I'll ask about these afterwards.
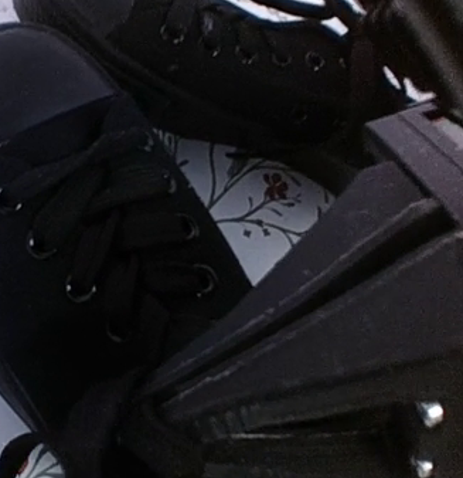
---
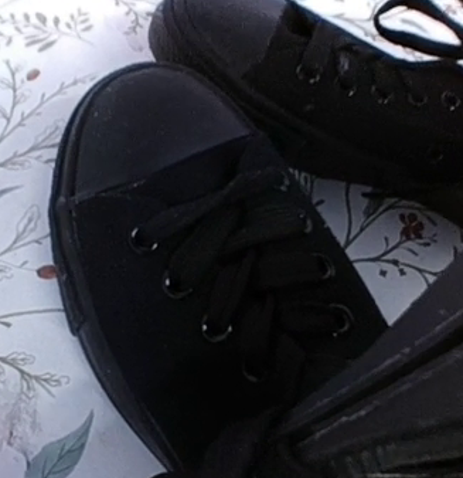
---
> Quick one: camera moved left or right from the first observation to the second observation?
Left.
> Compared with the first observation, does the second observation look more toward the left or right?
Left.
